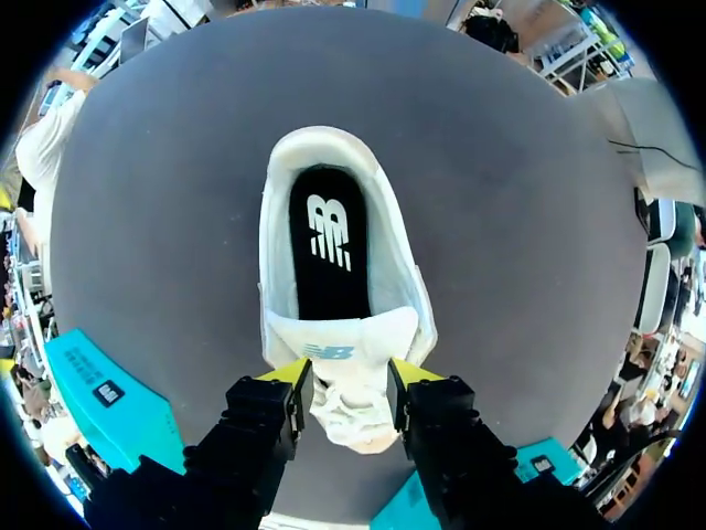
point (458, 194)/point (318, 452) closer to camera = point (458, 194)
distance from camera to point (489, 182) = 20.5cm
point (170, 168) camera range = 20.1cm
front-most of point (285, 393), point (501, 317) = point (285, 393)
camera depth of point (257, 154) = 20.2cm
